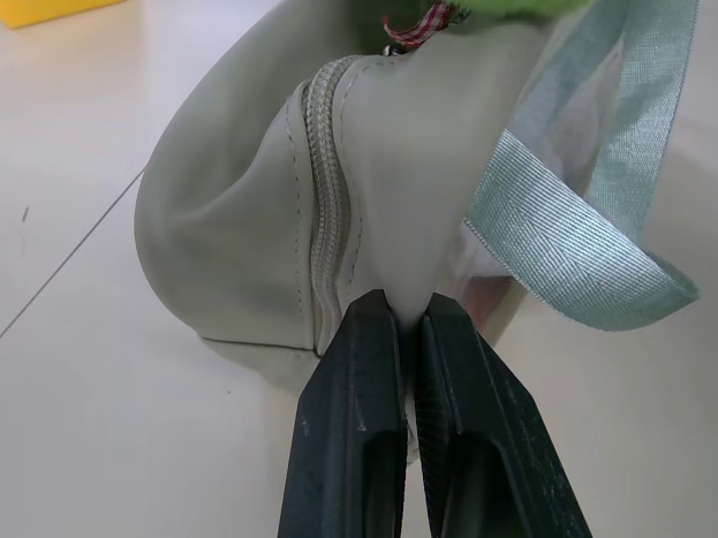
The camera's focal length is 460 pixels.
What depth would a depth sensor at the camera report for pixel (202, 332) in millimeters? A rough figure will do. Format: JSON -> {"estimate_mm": 135}
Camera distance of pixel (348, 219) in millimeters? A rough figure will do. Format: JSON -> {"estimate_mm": 97}
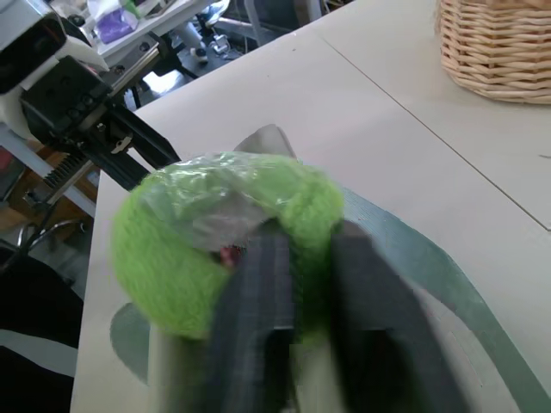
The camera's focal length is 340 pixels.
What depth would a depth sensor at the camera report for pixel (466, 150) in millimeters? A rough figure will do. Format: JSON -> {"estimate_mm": 300}
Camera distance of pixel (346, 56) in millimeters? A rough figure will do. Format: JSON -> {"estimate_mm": 477}
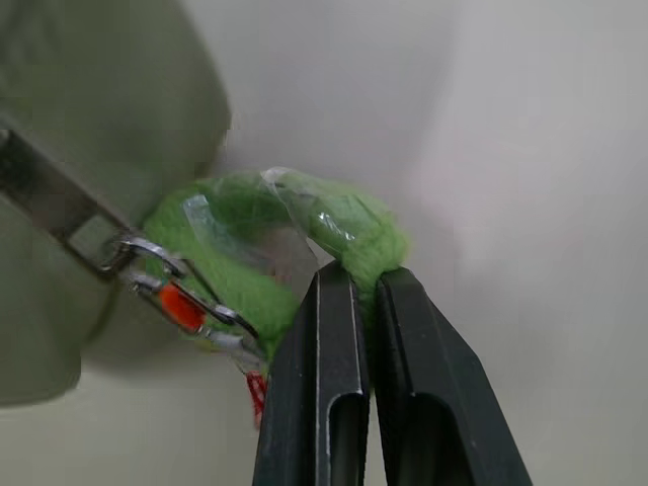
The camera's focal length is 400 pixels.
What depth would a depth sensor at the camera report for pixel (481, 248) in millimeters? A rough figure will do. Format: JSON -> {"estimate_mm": 110}
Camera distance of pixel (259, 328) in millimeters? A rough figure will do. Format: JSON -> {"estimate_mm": 84}
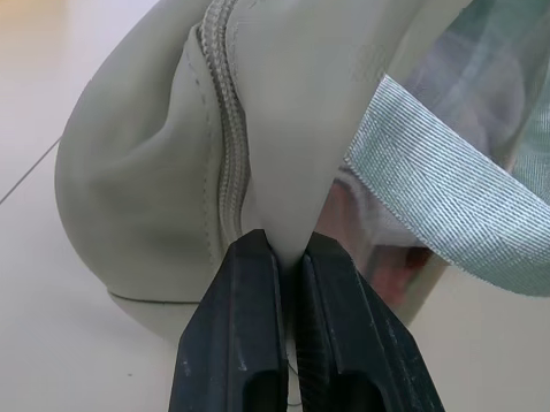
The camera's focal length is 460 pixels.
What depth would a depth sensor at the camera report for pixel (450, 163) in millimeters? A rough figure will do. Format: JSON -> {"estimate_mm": 91}
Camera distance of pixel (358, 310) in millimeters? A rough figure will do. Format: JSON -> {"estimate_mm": 69}
